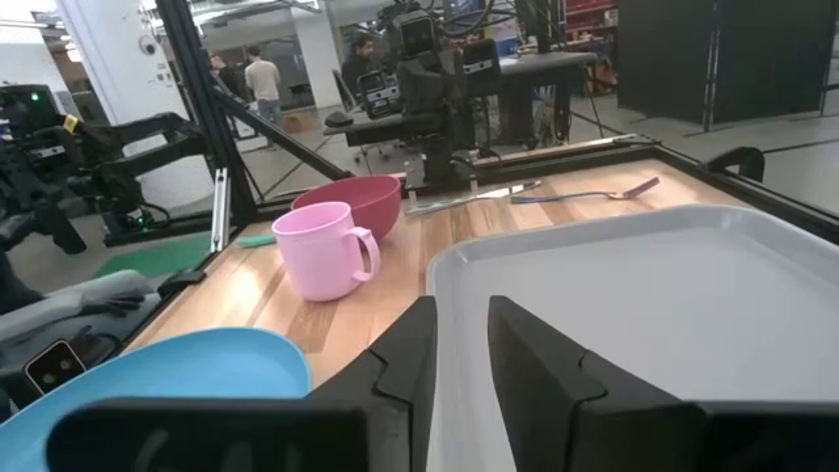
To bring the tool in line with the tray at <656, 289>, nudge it right.
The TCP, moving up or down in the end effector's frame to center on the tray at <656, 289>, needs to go 12.2 cm down.
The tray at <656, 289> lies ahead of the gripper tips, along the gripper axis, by 24.8 cm.
